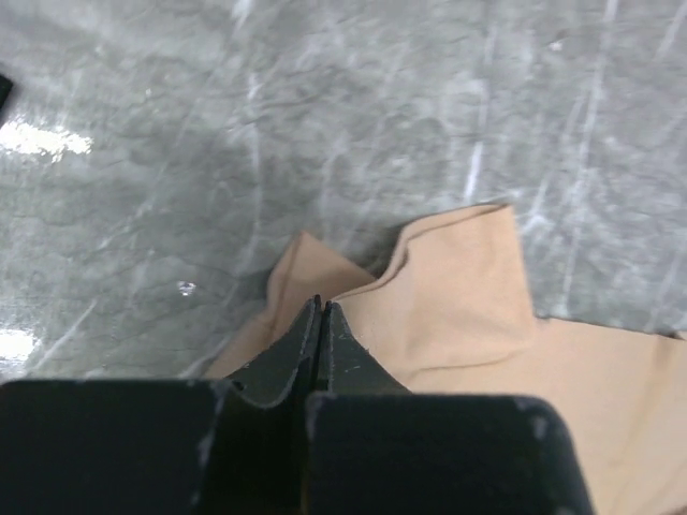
Which is at a greater distance from the camera, point 305,246 or point 608,40? Reply in plain English.
It's point 608,40.
Depth comparison between point 649,70 and point 82,63: which is farther? Reply in plain English.
The farther one is point 649,70.
Which of these two is further from the camera: point 28,130, point 240,37? Reply in plain English.
Point 240,37 is farther.
How far is point 272,444 from where the picture was taken? Reply in plain English.
Maybe 2.0 inches.
Taking depth into account, what's the distance between point 82,63 and point 272,444? Reply in plain English.
It's about 6.1 inches.
